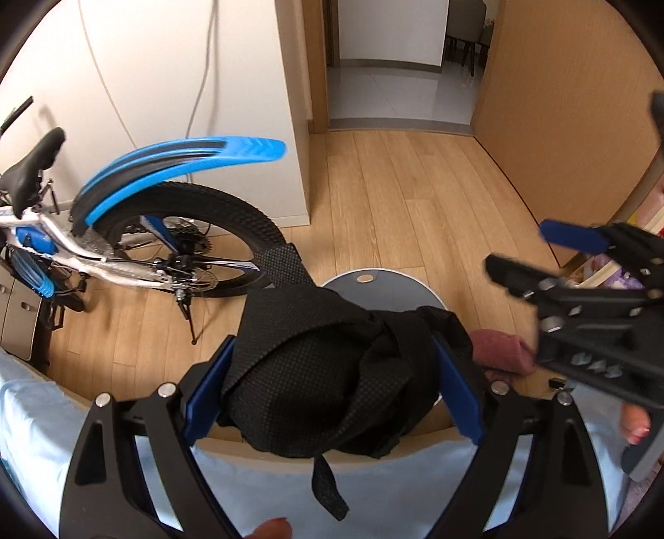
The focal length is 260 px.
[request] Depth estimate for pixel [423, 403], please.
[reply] 8.5cm
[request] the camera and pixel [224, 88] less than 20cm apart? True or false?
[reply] false
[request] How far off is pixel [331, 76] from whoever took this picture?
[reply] 144.5cm
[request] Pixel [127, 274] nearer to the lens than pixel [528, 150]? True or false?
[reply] true
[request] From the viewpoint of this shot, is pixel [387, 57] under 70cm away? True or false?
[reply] false
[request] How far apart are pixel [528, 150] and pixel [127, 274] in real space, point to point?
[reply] 125.3cm
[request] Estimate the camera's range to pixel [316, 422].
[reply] 7.2cm
